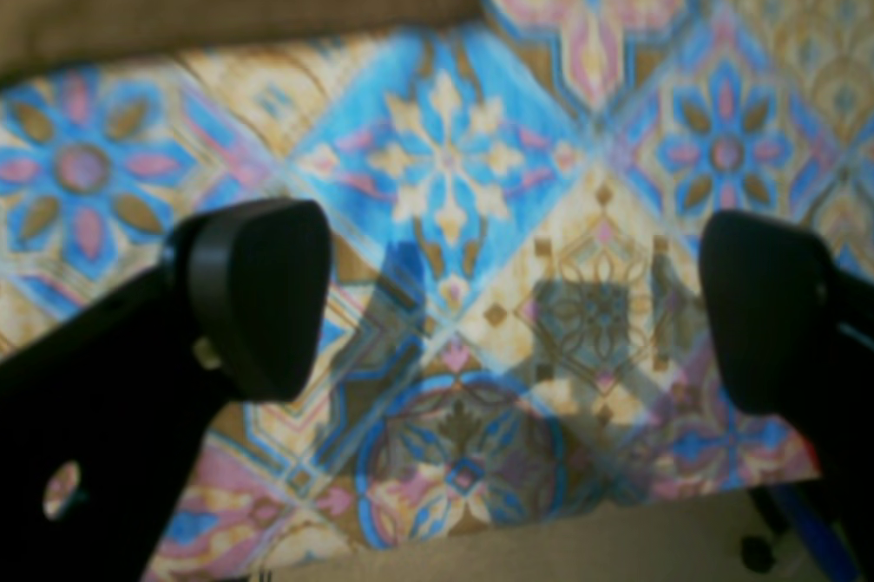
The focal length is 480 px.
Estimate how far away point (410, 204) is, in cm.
18.3
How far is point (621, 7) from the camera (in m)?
0.195
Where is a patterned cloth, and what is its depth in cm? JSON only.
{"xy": [520, 149], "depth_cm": 19.1}
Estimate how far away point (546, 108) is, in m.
0.192
